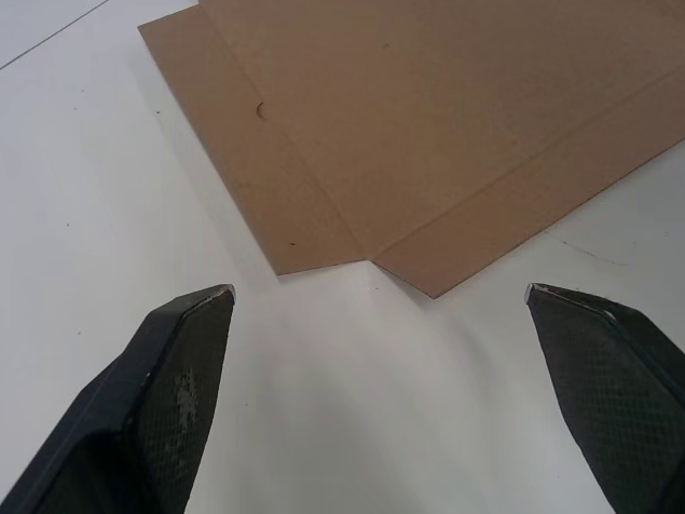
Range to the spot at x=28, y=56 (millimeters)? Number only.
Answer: 244
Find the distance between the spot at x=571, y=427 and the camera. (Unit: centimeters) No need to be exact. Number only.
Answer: 8
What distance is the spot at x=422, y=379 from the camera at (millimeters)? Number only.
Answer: 148
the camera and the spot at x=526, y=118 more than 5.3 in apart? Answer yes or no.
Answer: Yes
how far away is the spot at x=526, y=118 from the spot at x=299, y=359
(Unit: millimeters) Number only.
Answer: 138
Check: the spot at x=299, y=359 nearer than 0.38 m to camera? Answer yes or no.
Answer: Yes
